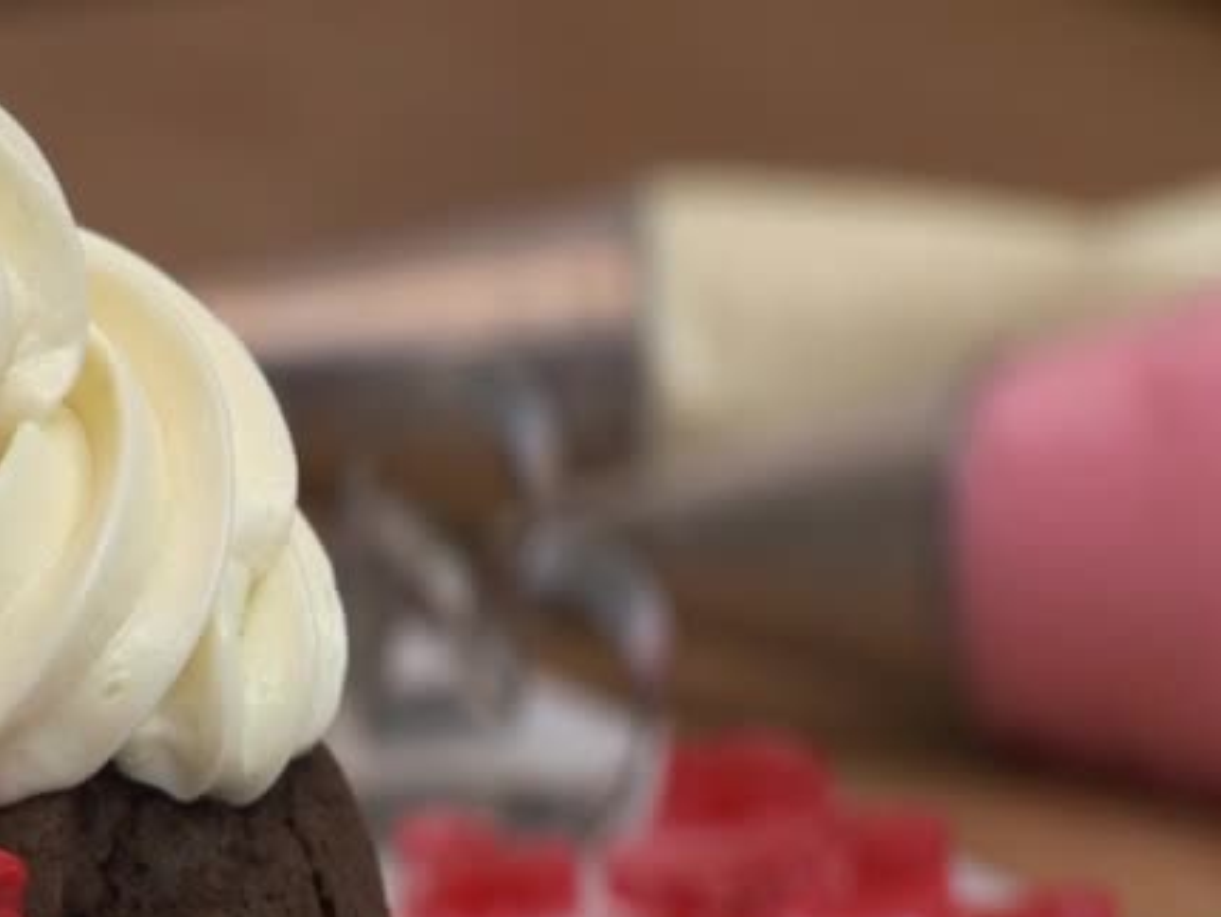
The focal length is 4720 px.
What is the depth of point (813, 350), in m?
0.56
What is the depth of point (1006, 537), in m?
0.48
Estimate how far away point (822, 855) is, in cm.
42.1
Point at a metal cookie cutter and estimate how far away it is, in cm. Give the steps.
Position in the image: (481, 657)
Edges: (492, 379), (538, 827)
Size in pixels = sqrt((538 - 492)**2 + (827 - 379)**2) = 450 px
Real size ~ 4.7 cm
Distance from the camera = focal length * real size / size in pixels = 4720 * 4.7 / 450 = 49.3 cm
